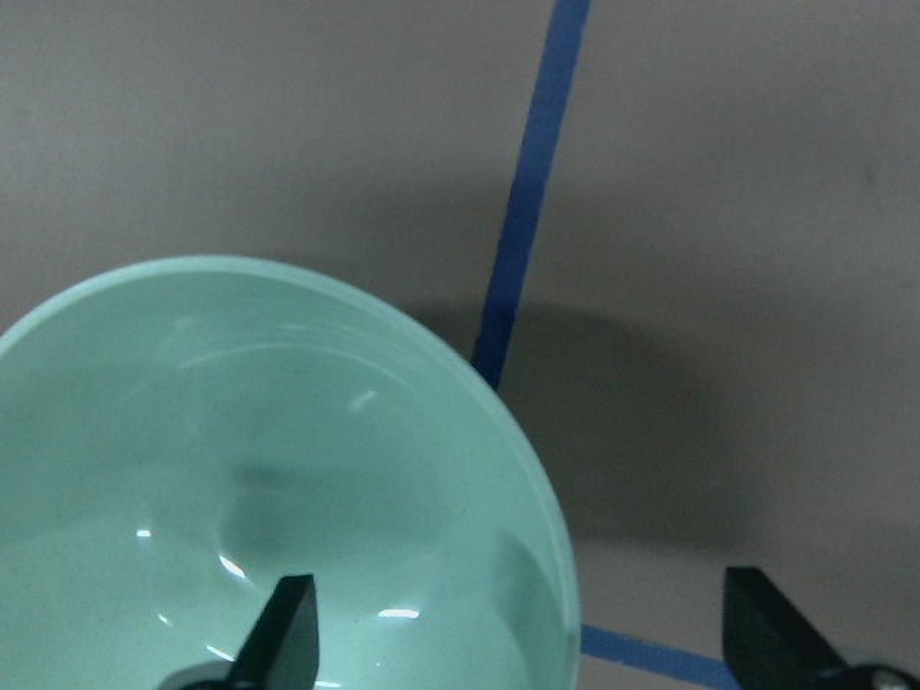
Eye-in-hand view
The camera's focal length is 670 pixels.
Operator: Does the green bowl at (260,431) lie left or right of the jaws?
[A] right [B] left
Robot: [B] left
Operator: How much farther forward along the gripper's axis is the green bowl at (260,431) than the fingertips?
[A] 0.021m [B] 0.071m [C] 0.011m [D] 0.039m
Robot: [D] 0.039m
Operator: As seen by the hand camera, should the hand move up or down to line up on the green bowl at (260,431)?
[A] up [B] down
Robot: [A] up
